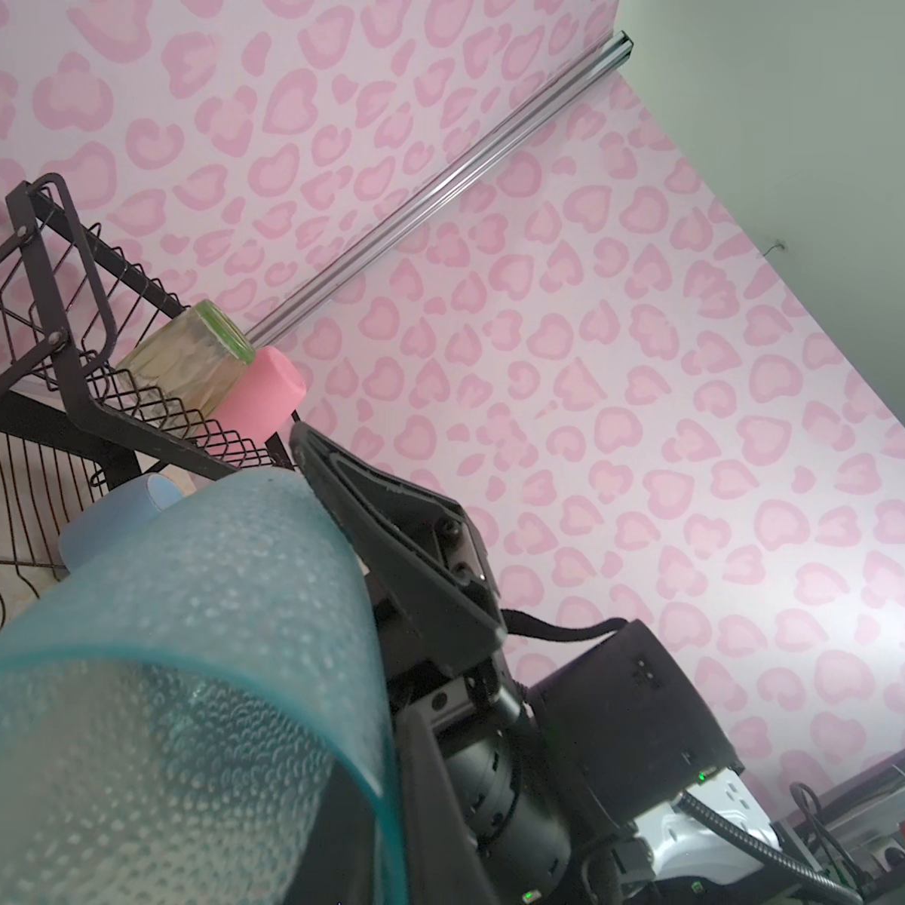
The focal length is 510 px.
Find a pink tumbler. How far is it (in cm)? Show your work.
Pixel: (269, 391)
Opposite edges: (239, 433), (290, 361)
Size in pixels = sqrt((290 - 239)**2 + (433 - 361)**2) = 88 px
True size ~ 8.2 cm
Depth = focal length * true size / size in pixels = 510 * 8.2 / 88 = 47.5 cm
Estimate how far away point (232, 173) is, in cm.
59.0
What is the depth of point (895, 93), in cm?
124.8
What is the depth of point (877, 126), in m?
1.320
